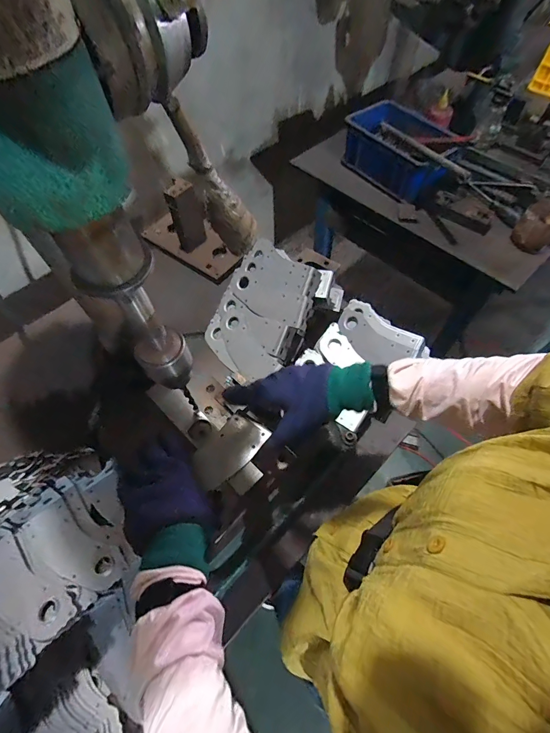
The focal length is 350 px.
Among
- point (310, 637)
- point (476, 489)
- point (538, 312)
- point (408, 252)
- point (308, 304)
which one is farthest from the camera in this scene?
point (538, 312)

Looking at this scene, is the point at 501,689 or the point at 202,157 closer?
the point at 501,689

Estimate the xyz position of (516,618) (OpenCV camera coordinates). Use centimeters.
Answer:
(12.1, 12.6, 17.4)

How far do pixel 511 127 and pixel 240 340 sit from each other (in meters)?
1.057

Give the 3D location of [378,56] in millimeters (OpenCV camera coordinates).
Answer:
(473, -1422, 1595)

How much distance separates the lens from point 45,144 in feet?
0.518

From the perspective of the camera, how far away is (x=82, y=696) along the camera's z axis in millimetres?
463

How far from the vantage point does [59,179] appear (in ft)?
0.556

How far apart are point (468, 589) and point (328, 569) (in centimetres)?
21.8

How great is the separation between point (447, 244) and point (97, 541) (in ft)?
3.419

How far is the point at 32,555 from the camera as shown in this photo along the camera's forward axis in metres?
0.480

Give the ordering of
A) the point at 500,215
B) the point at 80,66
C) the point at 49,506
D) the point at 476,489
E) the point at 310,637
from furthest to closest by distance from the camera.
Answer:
the point at 500,215 > the point at 49,506 > the point at 310,637 > the point at 476,489 > the point at 80,66

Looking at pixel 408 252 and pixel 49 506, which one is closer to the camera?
pixel 49 506

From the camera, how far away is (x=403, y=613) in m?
0.211

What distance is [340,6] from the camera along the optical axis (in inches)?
51.17

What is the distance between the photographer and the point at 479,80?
0.947m

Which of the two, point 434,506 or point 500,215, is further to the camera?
point 500,215

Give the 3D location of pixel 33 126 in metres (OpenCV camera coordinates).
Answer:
(-0.105, -0.105, 0.151)

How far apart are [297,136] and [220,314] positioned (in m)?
1.371

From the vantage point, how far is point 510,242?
0.943 m

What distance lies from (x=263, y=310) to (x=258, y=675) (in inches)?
42.17

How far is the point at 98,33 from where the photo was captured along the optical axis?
0.592 feet

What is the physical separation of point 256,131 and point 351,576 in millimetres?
1584
